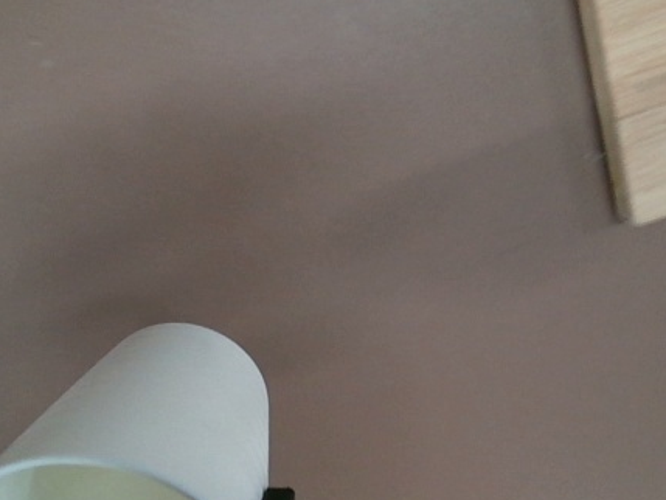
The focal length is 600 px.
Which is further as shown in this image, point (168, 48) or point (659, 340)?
point (659, 340)

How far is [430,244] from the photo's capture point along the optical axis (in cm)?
31.6

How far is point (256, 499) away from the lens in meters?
0.137

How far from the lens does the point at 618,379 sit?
0.349 m

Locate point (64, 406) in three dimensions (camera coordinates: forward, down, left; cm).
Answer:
(13.4, 3.6, 6.3)

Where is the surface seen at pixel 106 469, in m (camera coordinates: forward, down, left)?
(0.172, 0.066, 0.068)

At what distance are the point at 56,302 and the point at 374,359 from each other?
17.4 centimetres

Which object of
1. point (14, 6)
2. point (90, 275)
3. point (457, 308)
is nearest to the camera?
point (14, 6)

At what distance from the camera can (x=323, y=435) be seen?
1.127 feet

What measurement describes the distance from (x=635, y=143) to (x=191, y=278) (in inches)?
8.94

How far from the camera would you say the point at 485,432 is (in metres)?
0.352

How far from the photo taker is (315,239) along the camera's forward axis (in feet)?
1.019

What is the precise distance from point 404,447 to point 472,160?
6.65 inches

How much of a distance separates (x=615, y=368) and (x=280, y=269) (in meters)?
0.201

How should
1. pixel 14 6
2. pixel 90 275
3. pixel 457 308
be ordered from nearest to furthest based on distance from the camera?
pixel 14 6
pixel 90 275
pixel 457 308

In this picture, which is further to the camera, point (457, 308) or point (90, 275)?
point (457, 308)

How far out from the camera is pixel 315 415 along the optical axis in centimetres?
33.9

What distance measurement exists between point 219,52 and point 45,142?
94 millimetres

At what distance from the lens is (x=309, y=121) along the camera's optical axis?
29.4cm

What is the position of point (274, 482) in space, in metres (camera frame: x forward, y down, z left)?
(0.350, 0.140, 0.036)

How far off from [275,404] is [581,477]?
19.5cm

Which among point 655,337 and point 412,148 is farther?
point 655,337

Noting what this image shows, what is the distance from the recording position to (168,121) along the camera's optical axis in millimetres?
288
